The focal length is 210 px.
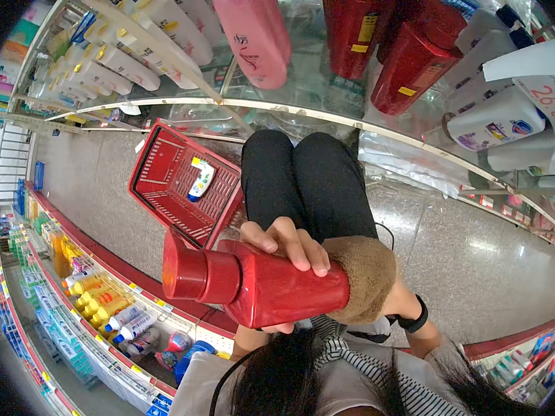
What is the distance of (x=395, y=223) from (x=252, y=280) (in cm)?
75.9

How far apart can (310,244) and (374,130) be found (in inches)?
9.79

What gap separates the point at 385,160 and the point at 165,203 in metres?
0.809

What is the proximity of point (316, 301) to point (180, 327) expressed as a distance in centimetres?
77.7

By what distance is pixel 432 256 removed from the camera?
0.695 meters

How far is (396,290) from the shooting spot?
0.225m

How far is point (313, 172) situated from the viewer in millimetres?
411

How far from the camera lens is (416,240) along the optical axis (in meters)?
0.709

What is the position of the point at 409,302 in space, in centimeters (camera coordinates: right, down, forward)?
(18.6, 13.6, 23.8)

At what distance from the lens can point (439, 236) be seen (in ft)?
2.247

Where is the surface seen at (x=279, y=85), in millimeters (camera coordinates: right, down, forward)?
(1, -208, 317)

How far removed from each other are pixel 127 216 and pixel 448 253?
155.2cm

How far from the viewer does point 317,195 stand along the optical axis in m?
0.415

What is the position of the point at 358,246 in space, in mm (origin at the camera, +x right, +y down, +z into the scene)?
(98, 47, 241)

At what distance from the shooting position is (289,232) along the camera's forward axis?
0.568 feet

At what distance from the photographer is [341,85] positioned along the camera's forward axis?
0.526 meters

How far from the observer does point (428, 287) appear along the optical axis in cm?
69.5
